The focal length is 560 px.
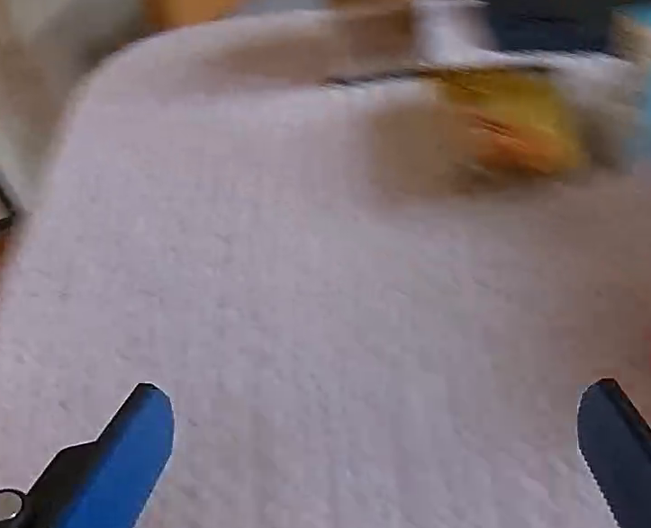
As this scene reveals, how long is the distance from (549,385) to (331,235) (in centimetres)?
10.6

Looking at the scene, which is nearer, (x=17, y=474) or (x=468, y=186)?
(x=17, y=474)

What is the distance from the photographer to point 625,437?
86 mm

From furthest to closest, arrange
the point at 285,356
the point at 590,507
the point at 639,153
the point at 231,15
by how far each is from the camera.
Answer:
the point at 231,15, the point at 639,153, the point at 285,356, the point at 590,507

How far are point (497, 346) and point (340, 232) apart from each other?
8.1 centimetres

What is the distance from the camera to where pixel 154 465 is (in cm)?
10.5

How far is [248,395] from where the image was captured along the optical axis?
189mm

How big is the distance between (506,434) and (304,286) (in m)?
0.094

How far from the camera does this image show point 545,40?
289 millimetres

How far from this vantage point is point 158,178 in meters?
0.264

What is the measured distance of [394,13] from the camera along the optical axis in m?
0.255

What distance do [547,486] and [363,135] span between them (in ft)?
0.593

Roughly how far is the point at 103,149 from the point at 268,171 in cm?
10.3

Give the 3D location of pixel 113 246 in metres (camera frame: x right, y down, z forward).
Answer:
(-0.097, -0.007, 0.240)

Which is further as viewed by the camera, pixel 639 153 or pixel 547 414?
pixel 639 153

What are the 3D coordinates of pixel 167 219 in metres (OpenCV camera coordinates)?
(-0.072, -0.020, 0.246)

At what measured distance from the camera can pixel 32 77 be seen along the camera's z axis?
1237mm

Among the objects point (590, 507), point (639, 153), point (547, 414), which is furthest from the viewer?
point (639, 153)

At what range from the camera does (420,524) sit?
0.155 meters

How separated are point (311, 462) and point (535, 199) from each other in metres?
0.145

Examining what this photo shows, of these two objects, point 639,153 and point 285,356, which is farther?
point 639,153

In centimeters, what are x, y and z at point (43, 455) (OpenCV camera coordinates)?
(-10.7, 7.2, 18.0)

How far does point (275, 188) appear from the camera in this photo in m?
0.250
